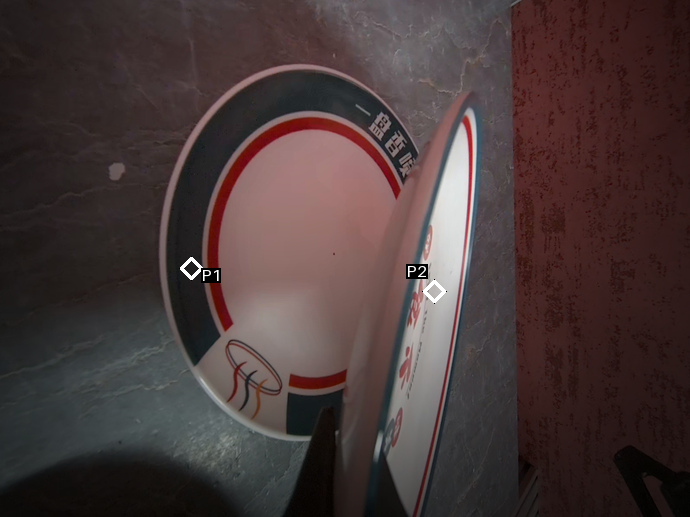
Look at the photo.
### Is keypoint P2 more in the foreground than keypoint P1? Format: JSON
{"value": false}

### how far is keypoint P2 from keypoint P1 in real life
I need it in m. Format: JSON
{"value_m": 0.134}

